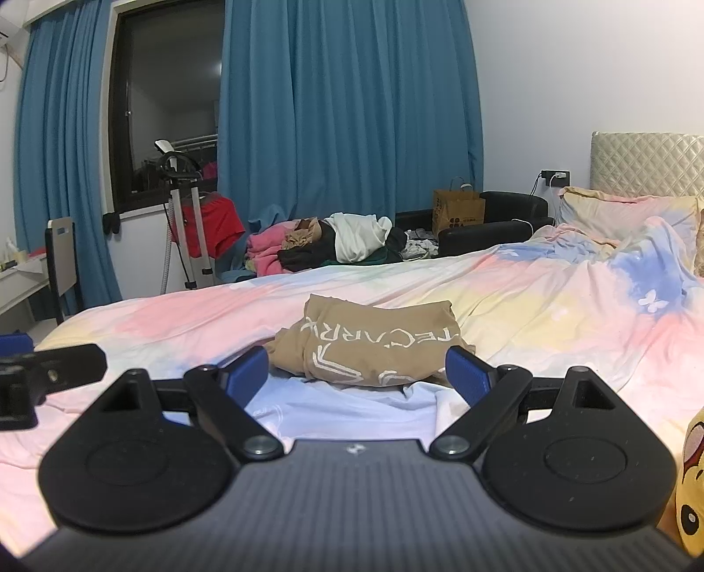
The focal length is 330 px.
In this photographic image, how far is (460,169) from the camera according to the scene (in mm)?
1951

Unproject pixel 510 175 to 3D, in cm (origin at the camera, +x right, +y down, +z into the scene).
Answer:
(91.7, -58.4, 174.8)

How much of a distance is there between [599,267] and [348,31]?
1763mm

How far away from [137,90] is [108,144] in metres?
0.387

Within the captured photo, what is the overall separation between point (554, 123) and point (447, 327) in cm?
148.1

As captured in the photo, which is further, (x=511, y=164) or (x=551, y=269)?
(x=511, y=164)

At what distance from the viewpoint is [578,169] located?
49.38 inches

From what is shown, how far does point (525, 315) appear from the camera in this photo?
1.733 feet

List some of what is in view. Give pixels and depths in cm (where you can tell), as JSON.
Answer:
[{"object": "pastel bedspread", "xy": [550, 317], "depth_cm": 49.9}, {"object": "yellow cartoon cushion", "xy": [691, 489]}, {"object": "paper bag", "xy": [458, 211], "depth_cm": 170.5}]

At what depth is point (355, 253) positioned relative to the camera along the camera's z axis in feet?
4.324

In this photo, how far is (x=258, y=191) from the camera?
1.617 metres

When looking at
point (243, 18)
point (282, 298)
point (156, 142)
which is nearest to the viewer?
point (282, 298)

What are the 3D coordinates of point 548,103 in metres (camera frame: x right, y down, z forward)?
(0.988, -0.875, 1.309)

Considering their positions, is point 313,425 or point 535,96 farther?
point 535,96

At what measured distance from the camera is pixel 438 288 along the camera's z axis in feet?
2.237

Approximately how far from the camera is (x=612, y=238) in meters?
0.850

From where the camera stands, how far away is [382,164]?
180.4cm

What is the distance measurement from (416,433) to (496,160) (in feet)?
6.351
